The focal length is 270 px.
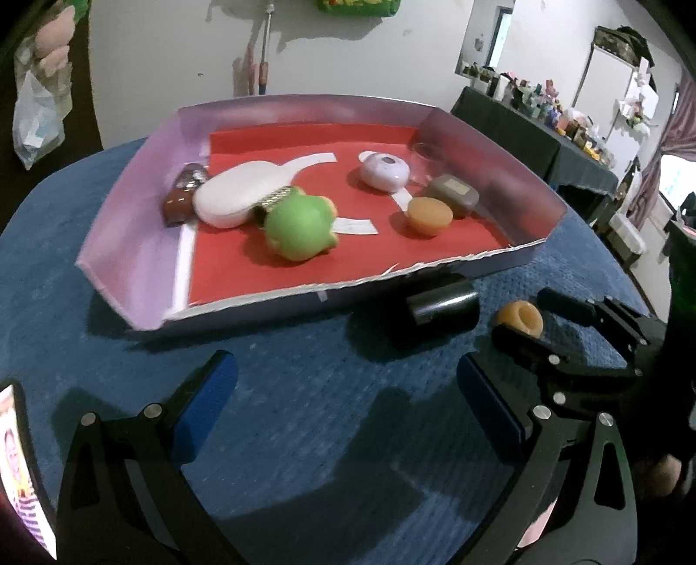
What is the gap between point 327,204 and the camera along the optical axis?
0.158 m

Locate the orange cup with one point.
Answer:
[520,316]

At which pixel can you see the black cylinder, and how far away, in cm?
(441, 307), 12.4 cm

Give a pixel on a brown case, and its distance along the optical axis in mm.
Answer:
(453,194), 219 mm

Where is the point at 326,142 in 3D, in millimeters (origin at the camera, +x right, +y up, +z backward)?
(-21, 155, -281)

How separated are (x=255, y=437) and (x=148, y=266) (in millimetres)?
121

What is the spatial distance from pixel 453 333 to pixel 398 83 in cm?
133.2

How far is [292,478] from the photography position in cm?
9.3

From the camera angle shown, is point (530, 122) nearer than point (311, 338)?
No

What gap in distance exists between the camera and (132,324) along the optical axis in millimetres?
102

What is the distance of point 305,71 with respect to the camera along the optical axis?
0.882 metres

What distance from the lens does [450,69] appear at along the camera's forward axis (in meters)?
1.001

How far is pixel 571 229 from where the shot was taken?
0.282 meters

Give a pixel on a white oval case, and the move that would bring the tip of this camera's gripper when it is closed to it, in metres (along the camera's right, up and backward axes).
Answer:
(238, 197), offset (-0.074, 0.090, -0.040)

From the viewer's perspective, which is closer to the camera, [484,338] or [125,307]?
[125,307]

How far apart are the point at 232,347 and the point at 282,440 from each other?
5.5cm

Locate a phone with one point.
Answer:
[18,470]

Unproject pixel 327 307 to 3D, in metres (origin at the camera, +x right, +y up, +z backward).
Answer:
(-0.010, -0.016, -0.143)

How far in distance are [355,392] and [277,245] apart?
9.1 centimetres

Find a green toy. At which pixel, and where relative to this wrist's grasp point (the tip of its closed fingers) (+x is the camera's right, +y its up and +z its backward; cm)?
(299, 226), offset (-2.5, 6.3, -1.7)

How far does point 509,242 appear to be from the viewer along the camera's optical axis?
21.3 cm

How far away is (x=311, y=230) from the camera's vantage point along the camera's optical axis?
151mm
